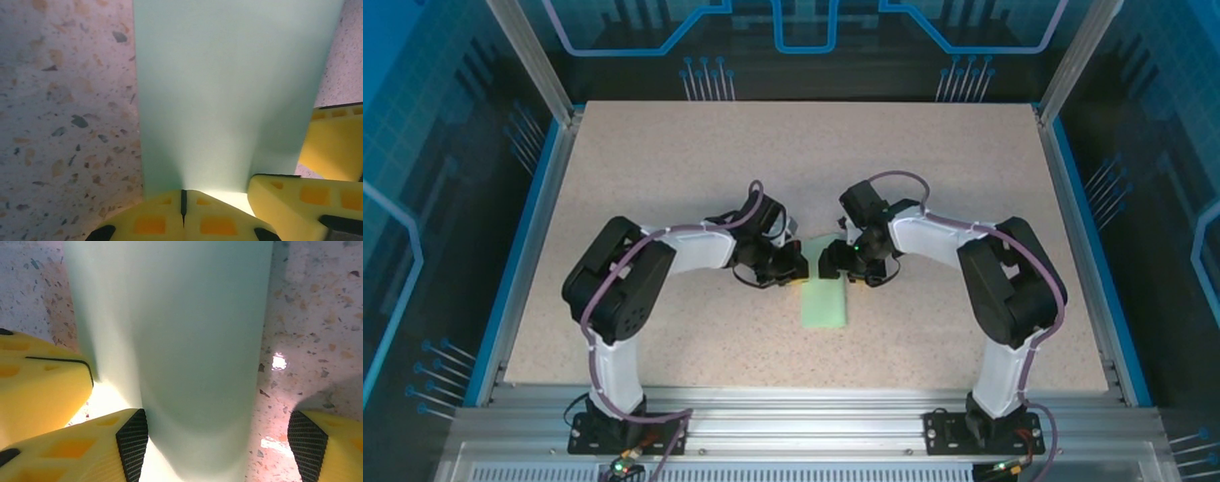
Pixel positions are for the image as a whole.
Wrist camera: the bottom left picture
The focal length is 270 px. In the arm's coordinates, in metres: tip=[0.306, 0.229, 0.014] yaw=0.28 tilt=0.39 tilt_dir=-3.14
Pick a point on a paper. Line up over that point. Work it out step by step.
Paper: at (169, 294)
Spot straight below the gripper: (220, 421)
Error right in the image ~ -0.016 m
Error up in the image ~ 0.045 m
Image right, in the arm's axes = (cos(yaw), sin(yaw)) = (cos(0.28), sin(0.28)) = (0.961, 0.276)
Image up, in the arm's axes = (-sin(yaw), cos(yaw)) = (-0.276, 0.961)
Move = error right * image right + error up * image up = -0.016 * (0.961, 0.276) + 0.045 * (-0.276, 0.961) = (-0.028, 0.039) m
Target = tip + move = (0.306, 0.229) + (-0.028, 0.039) = (0.278, 0.268) m
Distance to move = sqrt((-0.028)**2 + 0.039**2) = 0.048 m
Lined up to begin with (within 0.02 m)? 0.048 >= 0.02, so no
